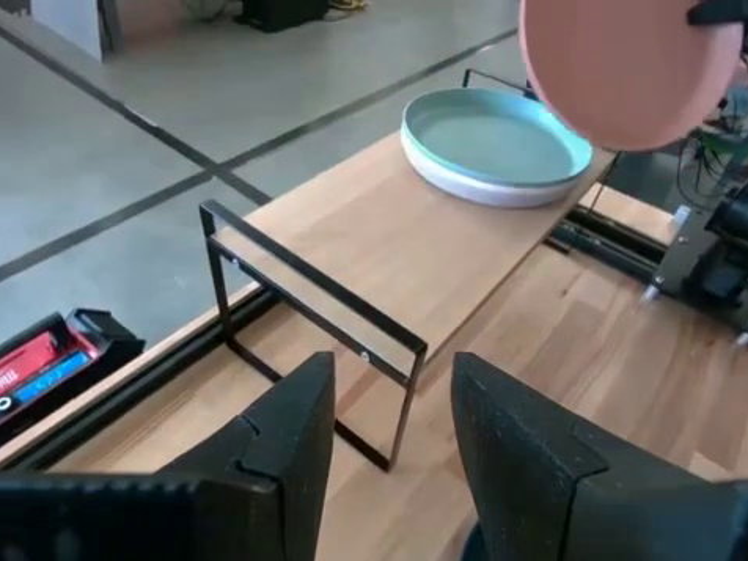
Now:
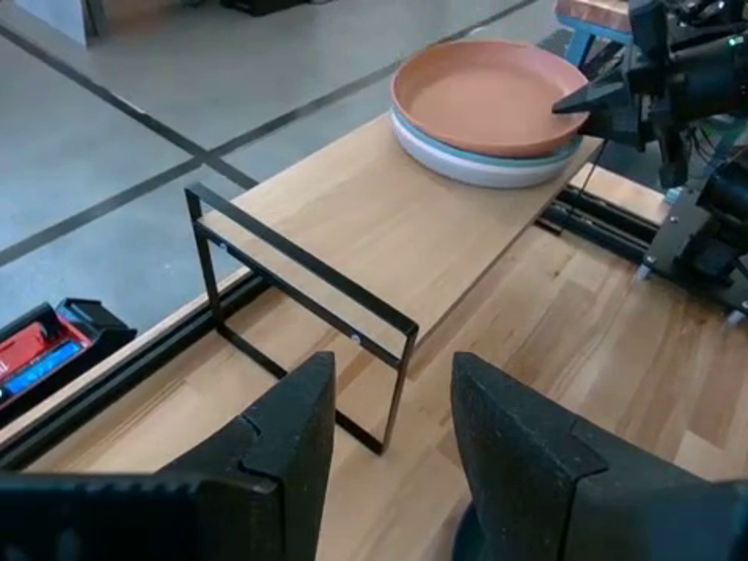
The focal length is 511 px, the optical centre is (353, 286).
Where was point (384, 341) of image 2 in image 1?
[392, 359]
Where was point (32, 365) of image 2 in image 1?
[41, 374]
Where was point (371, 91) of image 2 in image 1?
[380, 108]
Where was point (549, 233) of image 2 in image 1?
[557, 252]
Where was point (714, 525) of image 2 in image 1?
on the gripper
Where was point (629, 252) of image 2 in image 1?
[637, 272]
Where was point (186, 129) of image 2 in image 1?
[195, 142]
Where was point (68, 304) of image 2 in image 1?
[78, 314]
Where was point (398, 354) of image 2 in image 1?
[406, 372]
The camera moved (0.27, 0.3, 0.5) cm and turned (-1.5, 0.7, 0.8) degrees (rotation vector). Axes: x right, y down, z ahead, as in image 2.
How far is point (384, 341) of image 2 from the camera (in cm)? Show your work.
Match in image 1: (392, 359)
Lens distortion: small
Corrected for the turn = (392, 359) rotated by (1.5, -0.7, -0.8) degrees = (387, 345)
Parallax in y = 345 - 341 = 4 px, too small to triangulate
Depth by eye ≈ 33.0 cm
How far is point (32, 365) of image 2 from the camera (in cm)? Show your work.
Match in image 1: (41, 374)
Lens distortion: small
Corrected for the turn = (41, 374) rotated by (1.5, -0.7, -0.8) degrees = (35, 365)
Parallax in x = 35 - 32 = 3 px, too small to triangulate
Depth by eye ≈ 97.7 cm
